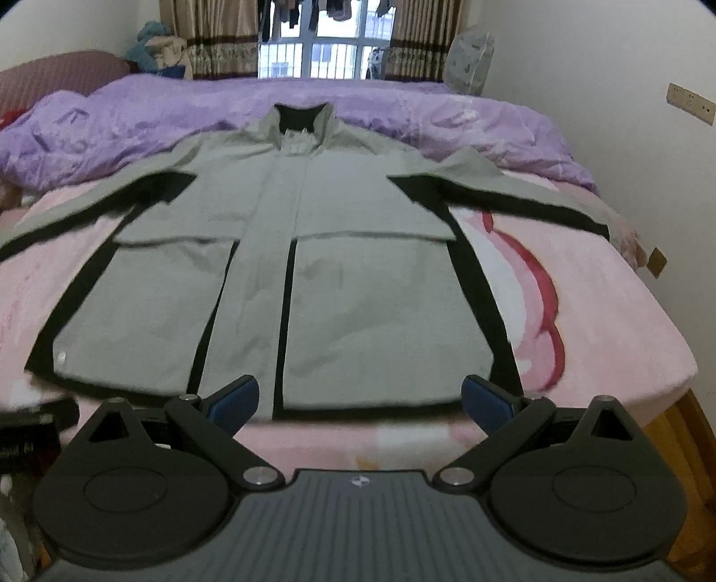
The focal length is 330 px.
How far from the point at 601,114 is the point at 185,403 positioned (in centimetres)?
183.8

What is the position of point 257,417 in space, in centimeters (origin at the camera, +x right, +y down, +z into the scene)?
(-8.1, 9.4, 24.6)

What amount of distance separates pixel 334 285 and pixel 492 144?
0.630 m

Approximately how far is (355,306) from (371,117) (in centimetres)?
57.8

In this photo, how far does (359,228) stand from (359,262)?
0.259 feet

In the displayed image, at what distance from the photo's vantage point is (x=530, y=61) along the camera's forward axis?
1.508 m

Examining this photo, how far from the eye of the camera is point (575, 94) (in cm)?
122.6

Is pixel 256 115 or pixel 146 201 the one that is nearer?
pixel 146 201

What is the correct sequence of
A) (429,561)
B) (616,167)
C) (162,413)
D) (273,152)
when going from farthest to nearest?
(616,167)
(273,152)
(162,413)
(429,561)

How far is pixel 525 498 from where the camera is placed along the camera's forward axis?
0.045 metres

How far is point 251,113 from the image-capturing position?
0.772 meters

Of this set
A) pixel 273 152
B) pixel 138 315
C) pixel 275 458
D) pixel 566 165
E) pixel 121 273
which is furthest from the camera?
pixel 566 165

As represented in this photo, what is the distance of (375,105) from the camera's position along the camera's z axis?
80.5cm

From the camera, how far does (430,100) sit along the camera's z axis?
852mm

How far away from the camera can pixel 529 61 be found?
4.972 feet

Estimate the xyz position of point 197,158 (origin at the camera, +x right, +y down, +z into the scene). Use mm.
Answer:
(-343, -300, 605)

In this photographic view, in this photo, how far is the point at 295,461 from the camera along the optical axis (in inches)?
9.20

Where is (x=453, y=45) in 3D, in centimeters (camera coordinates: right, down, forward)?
(76.0, -203.2, 201.5)

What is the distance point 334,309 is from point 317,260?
0.073m

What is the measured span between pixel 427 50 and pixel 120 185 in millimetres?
2609

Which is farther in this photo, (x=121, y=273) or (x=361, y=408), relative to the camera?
(x=121, y=273)

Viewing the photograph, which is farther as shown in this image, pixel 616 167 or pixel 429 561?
pixel 616 167

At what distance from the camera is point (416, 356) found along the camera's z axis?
30.1 cm
